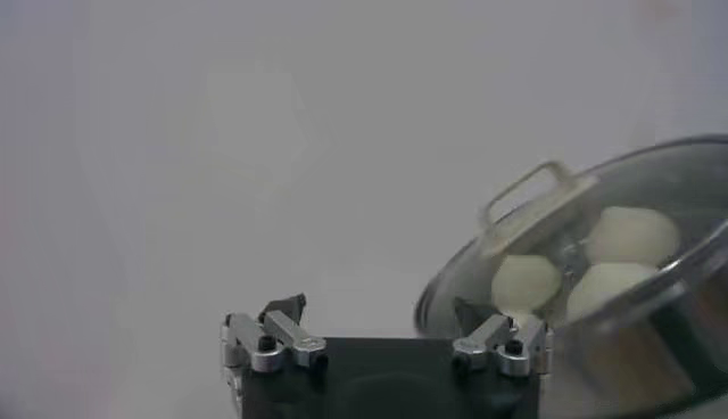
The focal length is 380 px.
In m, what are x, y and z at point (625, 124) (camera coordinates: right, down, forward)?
(0.446, -0.148, 0.637)

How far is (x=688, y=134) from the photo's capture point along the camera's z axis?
0.64m

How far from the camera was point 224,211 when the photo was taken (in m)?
0.68

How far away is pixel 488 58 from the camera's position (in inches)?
24.97

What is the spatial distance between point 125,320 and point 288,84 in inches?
20.42

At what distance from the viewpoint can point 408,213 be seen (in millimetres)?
676

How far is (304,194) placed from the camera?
676 mm

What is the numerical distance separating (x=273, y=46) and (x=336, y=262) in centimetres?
40.1

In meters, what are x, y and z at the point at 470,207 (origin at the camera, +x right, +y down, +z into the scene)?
(0.189, -0.006, 0.677)

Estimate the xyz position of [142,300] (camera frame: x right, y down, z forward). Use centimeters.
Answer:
(-40.5, 16.1, 67.4)

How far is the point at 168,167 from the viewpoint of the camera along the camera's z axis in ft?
2.22

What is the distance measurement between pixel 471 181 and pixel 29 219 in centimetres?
80.7

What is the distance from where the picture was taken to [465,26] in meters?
0.63

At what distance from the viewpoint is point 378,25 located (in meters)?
0.65

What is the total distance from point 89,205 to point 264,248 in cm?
33.1

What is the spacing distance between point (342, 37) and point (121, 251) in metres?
0.56

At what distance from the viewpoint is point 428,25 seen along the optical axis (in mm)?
634

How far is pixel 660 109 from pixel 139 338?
1.00m
